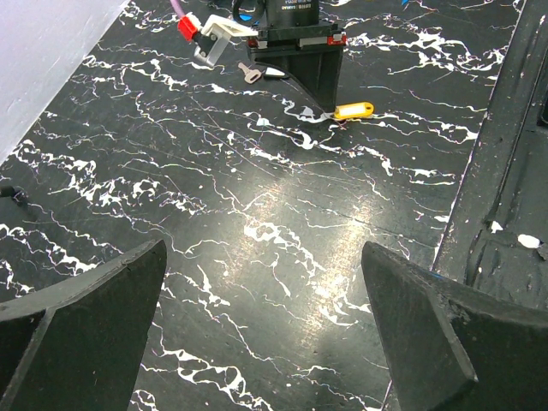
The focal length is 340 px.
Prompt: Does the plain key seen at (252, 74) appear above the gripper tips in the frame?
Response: yes

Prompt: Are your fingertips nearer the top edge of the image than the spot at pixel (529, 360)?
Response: yes

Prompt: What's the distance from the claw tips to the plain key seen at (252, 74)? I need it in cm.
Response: roughly 41.4 centimeters

